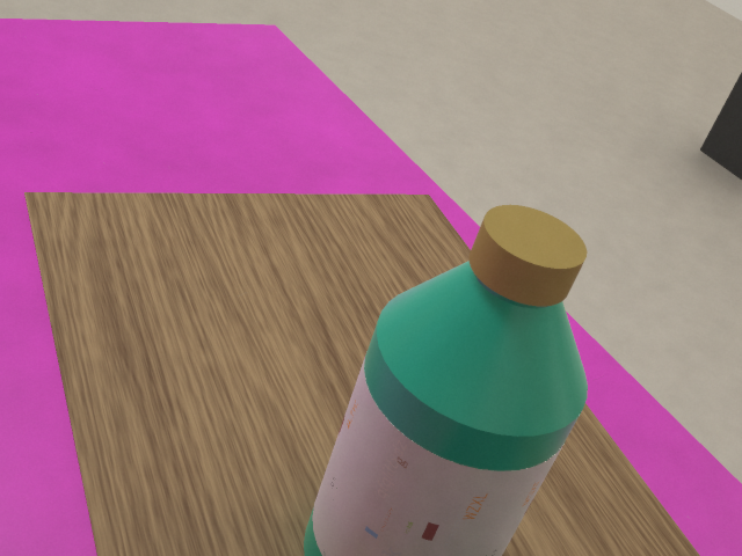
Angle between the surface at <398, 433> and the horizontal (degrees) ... 89
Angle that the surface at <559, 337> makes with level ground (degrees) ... 54
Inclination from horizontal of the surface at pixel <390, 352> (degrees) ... 55
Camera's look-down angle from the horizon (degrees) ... 35
